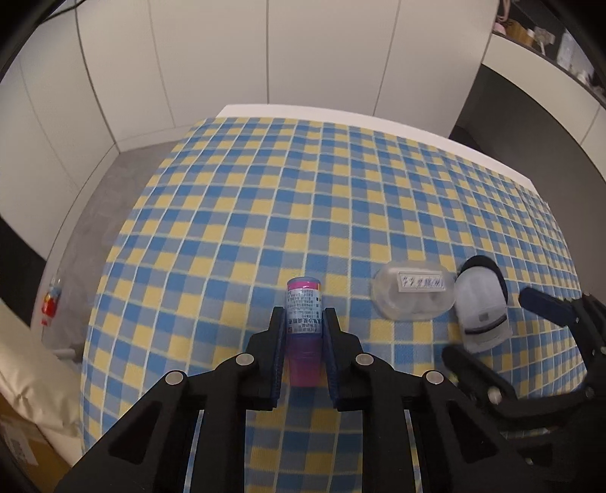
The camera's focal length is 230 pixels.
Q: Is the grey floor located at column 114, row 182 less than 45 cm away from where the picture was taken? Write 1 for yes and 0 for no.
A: 0
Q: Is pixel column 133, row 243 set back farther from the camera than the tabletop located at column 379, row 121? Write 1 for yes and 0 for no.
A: 0
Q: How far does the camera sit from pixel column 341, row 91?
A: 78.8 cm
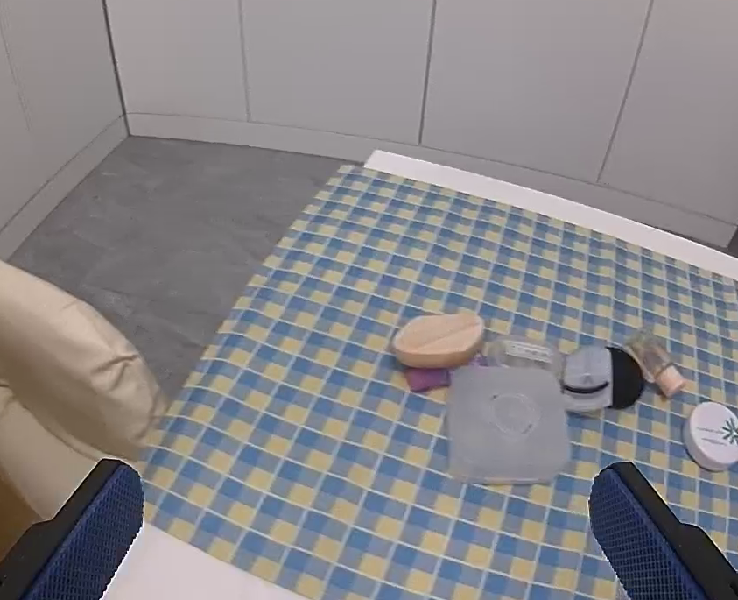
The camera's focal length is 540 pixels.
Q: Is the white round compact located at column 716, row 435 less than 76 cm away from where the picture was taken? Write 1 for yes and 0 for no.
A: 1
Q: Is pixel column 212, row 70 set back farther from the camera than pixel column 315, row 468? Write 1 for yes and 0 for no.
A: 1
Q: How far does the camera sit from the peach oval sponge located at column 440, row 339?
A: 37.7 cm
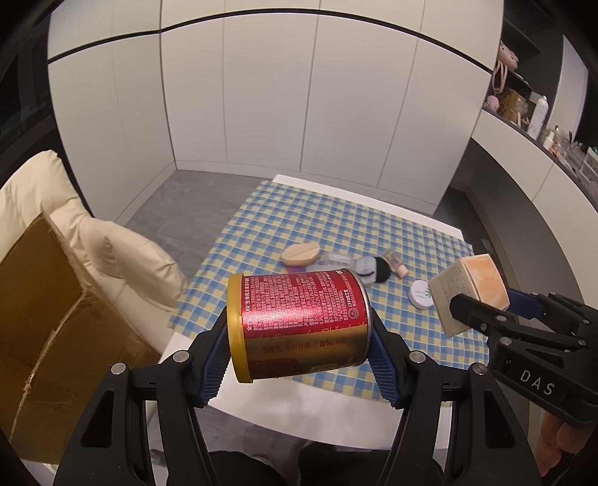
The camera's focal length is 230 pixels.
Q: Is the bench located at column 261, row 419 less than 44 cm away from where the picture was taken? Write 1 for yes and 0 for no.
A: 1
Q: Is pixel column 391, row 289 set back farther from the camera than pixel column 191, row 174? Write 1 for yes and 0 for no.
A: 0
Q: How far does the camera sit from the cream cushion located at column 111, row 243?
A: 31.6 cm
